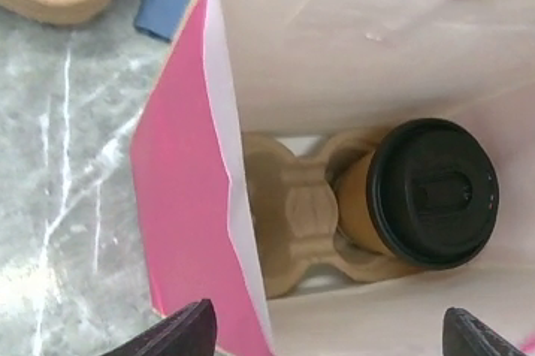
Is the takeout coffee most distant from the left or right edge of the photo?
A) left
B) right
A) left
To move the takeout coffee off the picture by the shortest route, should it be slid left or right?
A) left
B) right
B) right
